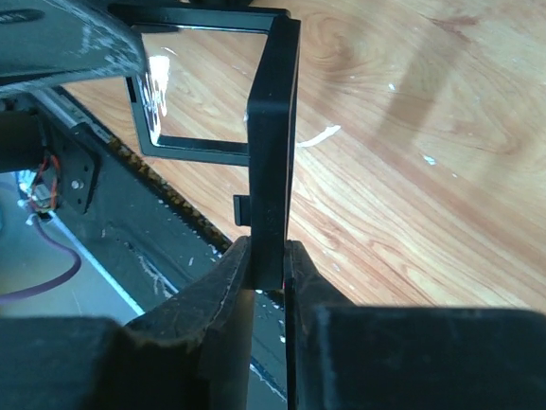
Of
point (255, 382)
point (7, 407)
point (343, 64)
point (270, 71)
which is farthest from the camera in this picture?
point (255, 382)

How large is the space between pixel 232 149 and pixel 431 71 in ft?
0.380

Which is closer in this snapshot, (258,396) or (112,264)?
(258,396)

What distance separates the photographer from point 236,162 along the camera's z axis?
0.614 feet

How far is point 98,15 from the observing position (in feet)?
0.435

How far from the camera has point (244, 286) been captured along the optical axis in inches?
4.61

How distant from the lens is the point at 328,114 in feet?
0.826

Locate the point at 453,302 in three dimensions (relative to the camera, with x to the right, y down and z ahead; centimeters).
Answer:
(10.4, 5.6, 23.1)

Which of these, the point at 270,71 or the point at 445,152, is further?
the point at 445,152

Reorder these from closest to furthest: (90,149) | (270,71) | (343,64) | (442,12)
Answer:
(270,71), (442,12), (343,64), (90,149)

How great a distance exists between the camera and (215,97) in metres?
0.301

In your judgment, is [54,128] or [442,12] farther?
[54,128]

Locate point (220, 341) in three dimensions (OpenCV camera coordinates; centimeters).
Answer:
(-1.0, 2.5, 7.6)

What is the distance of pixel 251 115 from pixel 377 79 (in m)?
0.159

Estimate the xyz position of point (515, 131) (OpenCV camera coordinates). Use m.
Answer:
(0.120, -0.037, 0.196)

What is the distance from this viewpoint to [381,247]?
0.250 metres

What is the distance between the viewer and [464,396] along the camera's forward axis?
29mm

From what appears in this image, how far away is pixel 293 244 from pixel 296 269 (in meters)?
0.024

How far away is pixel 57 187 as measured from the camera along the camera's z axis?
0.441 m

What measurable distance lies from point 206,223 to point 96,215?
5.73 inches

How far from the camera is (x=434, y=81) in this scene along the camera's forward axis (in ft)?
0.697

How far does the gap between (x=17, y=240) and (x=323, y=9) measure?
494 millimetres

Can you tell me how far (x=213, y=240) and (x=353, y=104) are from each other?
0.539 ft
